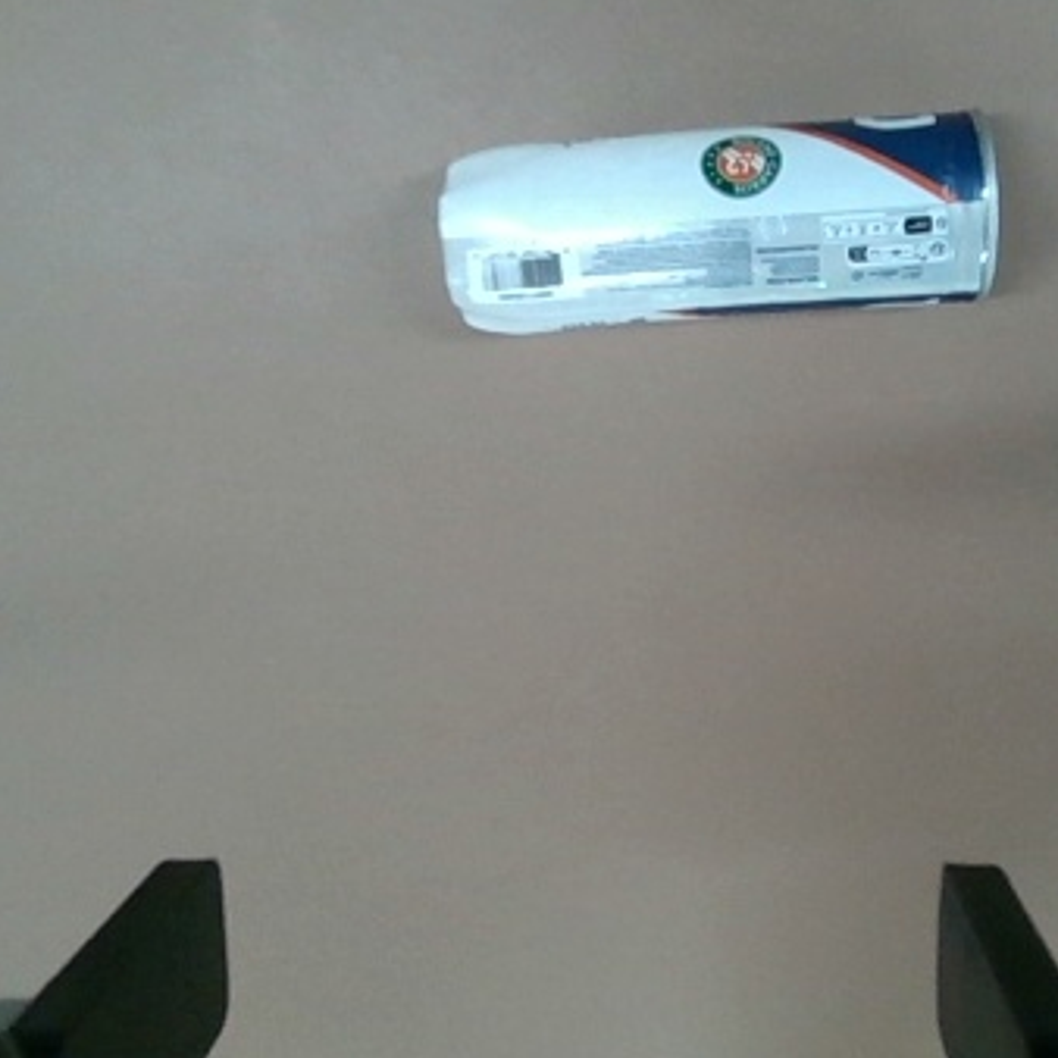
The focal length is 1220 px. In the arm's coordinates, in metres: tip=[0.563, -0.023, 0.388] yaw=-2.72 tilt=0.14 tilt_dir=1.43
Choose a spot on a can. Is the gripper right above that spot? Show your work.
Can: pixel (846, 211)
Spot straight below the gripper: (697, 438)
Gap right in the image ≈ 0.059 m
Gap up in the image ≈ 0.098 m
Image right, in the arm's axes = (cos(yaw), sin(yaw)) = (cos(-2.72), sin(-2.72)) = (-0.912, -0.409)
Image up, in the arm's axes = (-sin(yaw), cos(yaw)) = (0.409, -0.912)
Move = gap right * image right + gap up * image up = 0.059 * (-0.912, -0.409) + 0.098 * (0.409, -0.912) = (-0.014, -0.114) m
Goal = tip + move = (0.563, -0.023) + (-0.014, -0.114) = (0.549, -0.137) m
Distance to move = sqrt((-0.014)^2 + (-0.114)^2) = 0.115 m
Lined up (within 0.02 m)? 0.115 >= 0.02, so no
